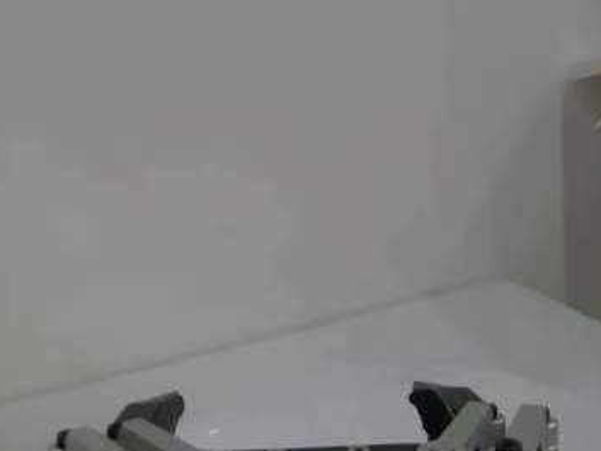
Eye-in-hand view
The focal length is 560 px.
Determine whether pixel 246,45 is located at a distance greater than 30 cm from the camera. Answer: Yes
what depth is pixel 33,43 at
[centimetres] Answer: 56.3
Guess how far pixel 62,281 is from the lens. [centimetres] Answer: 60.3
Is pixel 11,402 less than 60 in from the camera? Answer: Yes
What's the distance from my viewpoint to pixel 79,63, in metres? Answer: 0.571
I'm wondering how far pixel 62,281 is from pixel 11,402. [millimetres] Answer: 153
